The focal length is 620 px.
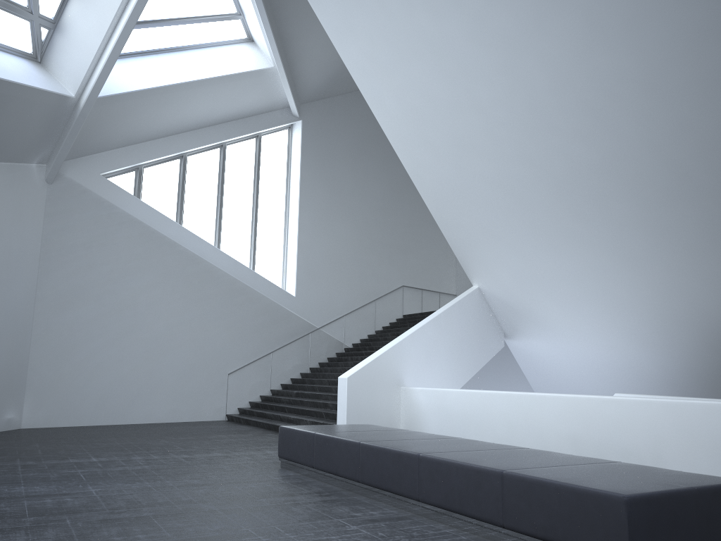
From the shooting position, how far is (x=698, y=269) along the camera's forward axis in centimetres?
996

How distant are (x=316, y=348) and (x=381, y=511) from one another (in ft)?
46.1

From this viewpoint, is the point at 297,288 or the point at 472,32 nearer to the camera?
the point at 472,32

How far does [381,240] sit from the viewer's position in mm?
22835

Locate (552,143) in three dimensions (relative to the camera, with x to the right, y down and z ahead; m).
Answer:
(3.12, -2.06, 10.14)

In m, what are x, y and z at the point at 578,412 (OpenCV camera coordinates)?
(3.16, 2.06, 9.05)

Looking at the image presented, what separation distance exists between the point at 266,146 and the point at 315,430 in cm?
1364

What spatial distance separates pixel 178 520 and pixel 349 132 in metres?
18.1

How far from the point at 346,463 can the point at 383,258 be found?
52.2 feet

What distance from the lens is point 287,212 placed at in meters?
20.4

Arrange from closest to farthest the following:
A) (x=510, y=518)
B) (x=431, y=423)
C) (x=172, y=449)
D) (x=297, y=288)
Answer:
(x=510, y=518) < (x=172, y=449) < (x=431, y=423) < (x=297, y=288)

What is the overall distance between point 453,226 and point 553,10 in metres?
7.19

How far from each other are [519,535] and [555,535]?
14.9 inches

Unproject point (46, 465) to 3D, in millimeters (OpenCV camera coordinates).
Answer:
(-4267, 2652, 8475)

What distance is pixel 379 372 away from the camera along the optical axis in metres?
12.5

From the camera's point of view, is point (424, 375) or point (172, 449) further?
point (424, 375)

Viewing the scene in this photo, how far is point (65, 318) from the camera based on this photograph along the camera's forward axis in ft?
47.8

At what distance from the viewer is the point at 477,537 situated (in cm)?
517

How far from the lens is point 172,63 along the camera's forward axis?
15563mm

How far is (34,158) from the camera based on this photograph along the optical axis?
1387 centimetres

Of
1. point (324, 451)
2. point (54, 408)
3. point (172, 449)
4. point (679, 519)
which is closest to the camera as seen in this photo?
point (679, 519)

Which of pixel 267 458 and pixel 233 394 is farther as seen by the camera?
pixel 233 394

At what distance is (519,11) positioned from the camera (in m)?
8.56
